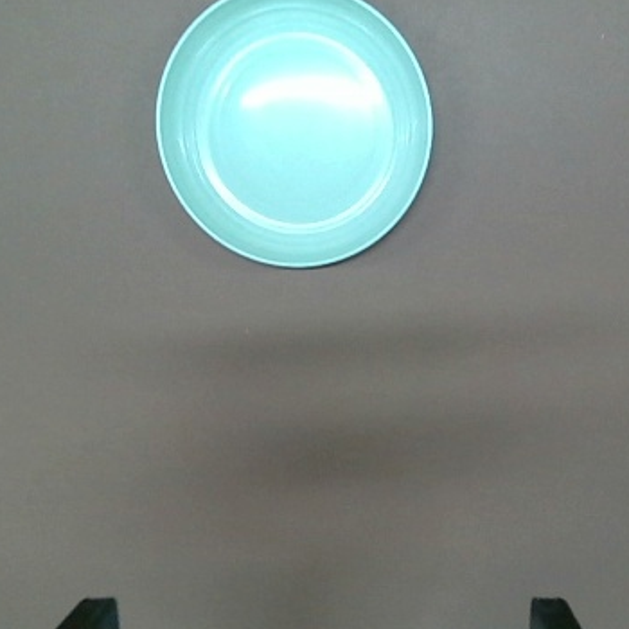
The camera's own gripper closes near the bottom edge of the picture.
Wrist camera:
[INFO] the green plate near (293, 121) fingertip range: 42.2 centimeters
